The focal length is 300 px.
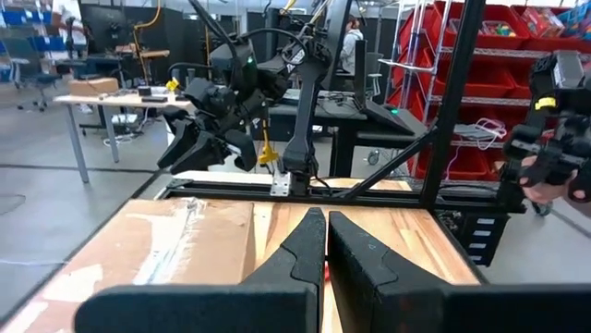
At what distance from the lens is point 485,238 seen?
0.86m

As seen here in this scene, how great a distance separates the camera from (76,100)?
7.804 ft

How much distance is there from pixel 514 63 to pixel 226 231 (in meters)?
2.50

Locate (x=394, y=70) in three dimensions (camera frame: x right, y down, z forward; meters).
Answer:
(0.895, -0.912, 2.764)

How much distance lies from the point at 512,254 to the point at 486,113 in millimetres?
1028

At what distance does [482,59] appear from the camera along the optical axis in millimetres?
2097

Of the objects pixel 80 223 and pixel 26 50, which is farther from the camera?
pixel 26 50

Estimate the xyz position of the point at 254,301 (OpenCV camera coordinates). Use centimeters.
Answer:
(-0.5, 1.5, 3.5)

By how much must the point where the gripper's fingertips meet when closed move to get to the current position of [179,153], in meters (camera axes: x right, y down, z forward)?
(-0.193, -0.044, 0.351)

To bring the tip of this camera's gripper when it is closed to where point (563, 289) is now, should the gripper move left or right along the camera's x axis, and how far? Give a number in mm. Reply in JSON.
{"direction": "right", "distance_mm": 22}

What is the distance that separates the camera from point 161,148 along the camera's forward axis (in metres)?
3.51

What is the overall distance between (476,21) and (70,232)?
2510 mm

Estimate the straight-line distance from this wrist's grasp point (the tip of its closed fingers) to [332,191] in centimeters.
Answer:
77.8

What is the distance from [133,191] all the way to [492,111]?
9.770 feet

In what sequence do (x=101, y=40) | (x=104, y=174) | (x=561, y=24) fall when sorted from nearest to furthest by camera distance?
(x=561, y=24)
(x=104, y=174)
(x=101, y=40)

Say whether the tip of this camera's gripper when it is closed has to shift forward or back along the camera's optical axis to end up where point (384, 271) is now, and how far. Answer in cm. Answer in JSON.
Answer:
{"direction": "back", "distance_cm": 4.7}

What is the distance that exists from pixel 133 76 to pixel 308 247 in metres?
4.19

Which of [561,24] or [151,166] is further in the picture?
[151,166]

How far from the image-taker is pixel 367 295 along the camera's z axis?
63 mm

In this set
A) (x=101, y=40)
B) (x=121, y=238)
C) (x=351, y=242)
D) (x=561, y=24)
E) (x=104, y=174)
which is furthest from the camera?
(x=101, y=40)

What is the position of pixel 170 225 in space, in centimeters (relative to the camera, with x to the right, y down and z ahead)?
(-21.3, 9.3, 49.6)

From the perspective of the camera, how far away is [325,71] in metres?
0.73

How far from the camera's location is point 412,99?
8.198 ft

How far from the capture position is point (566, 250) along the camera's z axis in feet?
6.60

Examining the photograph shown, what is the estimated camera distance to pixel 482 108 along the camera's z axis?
2221mm

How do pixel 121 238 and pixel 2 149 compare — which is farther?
pixel 2 149

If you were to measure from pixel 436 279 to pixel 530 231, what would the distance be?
277.1 centimetres
